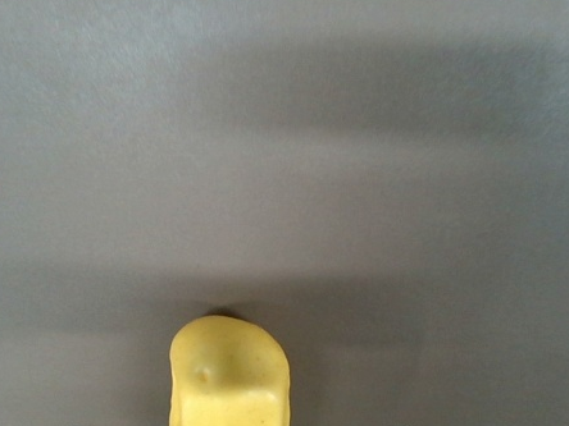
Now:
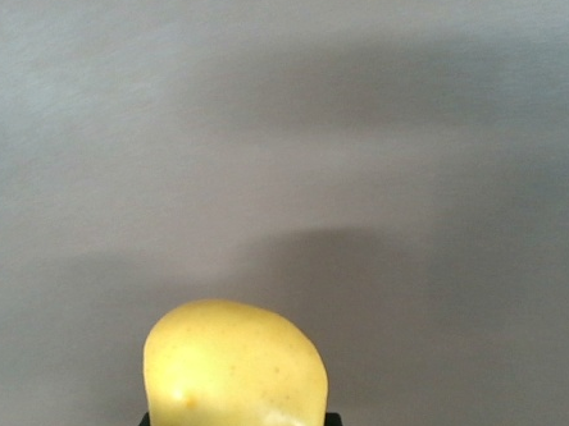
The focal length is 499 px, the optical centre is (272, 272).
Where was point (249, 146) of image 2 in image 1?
[410, 176]
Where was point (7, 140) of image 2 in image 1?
[170, 138]
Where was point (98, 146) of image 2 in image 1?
[260, 156]
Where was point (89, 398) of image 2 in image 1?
hidden
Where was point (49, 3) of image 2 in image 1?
[244, 10]
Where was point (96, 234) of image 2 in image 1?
[239, 241]
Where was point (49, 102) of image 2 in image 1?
[221, 107]
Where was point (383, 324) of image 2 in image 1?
[497, 361]
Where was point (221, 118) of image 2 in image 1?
[389, 146]
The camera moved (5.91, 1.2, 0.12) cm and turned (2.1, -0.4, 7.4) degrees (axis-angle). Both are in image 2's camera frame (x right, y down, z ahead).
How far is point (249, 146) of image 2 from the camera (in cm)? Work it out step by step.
Same point in image 1: (410, 176)
Lens distortion: small
Without the rotation = (410, 176) rotated by (-2.1, 0.4, -7.4) degrees = (400, 178)
Shift in x = 400 - 249 = 151 px
Pixels from centre = 400 - 272 = 128 px
Depth = (focal length × move right - pixels from centre × move ahead) / shift = (499 × 5.91 - 128 × 0.12) / 151 = (2949.09 - 15.36) / 151 = 2933.73 / 151 = 19.4 cm
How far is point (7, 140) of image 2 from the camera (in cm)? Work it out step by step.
Same point in image 1: (170, 138)
Lens distortion: small
Without the rotation = (170, 138) rotated by (-2.1, 0.4, -7.4) degrees = (159, 171)
Shift in x = 159 - 7 = 152 px
Pixels from centre = 159 - 272 = -113 px
Depth = (focal length × move right - pixels from centre × move ahead) / shift = (499 × 5.91 - (-113) × 0.12) / 152 = (2949.09 - (-13.56)) / 152 = 2962.65 / 152 = 19.5 cm
